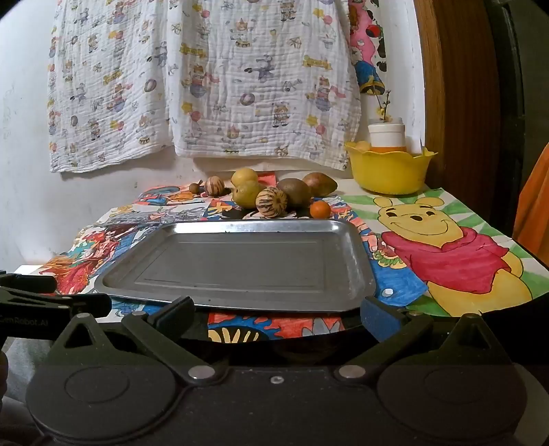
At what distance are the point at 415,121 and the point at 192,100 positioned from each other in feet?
1.886

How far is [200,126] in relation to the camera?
1.816 ft

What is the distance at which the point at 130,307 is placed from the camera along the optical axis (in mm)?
226

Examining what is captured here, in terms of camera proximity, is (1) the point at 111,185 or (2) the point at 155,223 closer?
(2) the point at 155,223

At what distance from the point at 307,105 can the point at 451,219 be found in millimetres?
408

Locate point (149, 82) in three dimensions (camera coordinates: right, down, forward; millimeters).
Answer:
(-330, -396, 513)

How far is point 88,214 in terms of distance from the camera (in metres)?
0.700

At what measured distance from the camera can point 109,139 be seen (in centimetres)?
59.2

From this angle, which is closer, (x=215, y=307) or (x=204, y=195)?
(x=215, y=307)

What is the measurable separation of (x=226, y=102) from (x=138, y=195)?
37.7cm

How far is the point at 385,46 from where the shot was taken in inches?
19.54

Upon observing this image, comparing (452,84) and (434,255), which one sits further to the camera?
(452,84)

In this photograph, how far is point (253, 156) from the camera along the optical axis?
2.013ft

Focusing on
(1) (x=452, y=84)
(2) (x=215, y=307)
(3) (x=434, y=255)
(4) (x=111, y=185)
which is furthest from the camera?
(4) (x=111, y=185)

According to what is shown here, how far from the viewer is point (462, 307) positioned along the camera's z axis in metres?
0.197

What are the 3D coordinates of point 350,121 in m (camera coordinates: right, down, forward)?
(0.177, -0.280, 0.567)

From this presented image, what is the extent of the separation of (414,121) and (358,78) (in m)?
0.192

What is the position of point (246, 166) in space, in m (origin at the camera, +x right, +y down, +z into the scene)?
(-0.078, -0.177, 0.633)

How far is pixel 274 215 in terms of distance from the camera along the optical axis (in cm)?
43.0

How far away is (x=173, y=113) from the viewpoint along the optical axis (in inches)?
20.67

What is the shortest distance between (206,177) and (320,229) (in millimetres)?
417

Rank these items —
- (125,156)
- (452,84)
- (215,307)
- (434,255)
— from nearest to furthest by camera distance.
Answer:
(215,307), (434,255), (452,84), (125,156)

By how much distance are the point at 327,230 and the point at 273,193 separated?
11.5 cm
